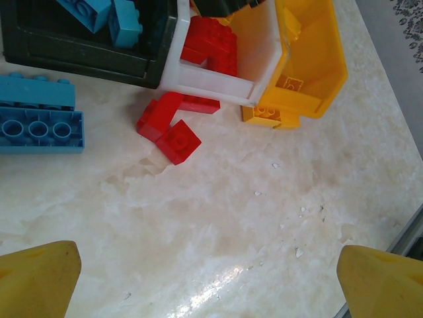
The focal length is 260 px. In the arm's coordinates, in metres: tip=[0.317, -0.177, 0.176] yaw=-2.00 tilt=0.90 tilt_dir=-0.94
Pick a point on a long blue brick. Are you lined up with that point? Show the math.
Long blue brick: pixel (39, 113)
Spot straight below the gripper: (113, 246)
Error right in the image: about -0.071 m
Error up in the image: about 0.100 m
Image right, in the arm's axes = (cos(yaw), sin(yaw)) = (cos(-2.00), sin(-2.00)) = (-0.416, -0.909)
Image up, in the arm's axes = (-sin(yaw), cos(yaw)) = (0.909, -0.416)
Move = error right * image right + error up * image up = -0.071 * (-0.416, -0.909) + 0.100 * (0.909, -0.416) = (0.120, 0.023) m
Target = tip + move = (0.317, -0.177) + (0.120, 0.023) = (0.437, -0.154) m
Length of the move = sqrt(0.120^2 + 0.023^2) = 0.122 m
Lined up (within 0.02 m)? 0.122 >= 0.02, so no
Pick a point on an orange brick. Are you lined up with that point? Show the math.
Orange brick: pixel (271, 114)
Spot straight below the gripper: (113, 246)
Error right in the image: about 0.173 m
Error up in the image: about 0.160 m
Image right, in the arm's axes = (cos(yaw), sin(yaw)) = (cos(-2.00), sin(-2.00)) = (-0.416, -0.909)
Image up, in the arm's axes = (-sin(yaw), cos(yaw)) = (0.909, -0.416)
Move = error right * image right + error up * image up = 0.173 * (-0.416, -0.909) + 0.160 * (0.909, -0.416) = (0.073, -0.224) m
Target = tip + move = (0.317, -0.177) + (0.073, -0.224) = (0.390, -0.401) m
Length of the move = sqrt(0.073^2 + (-0.224)^2) = 0.236 m
Lined up (within 0.02 m)? 0.236 >= 0.02, so no
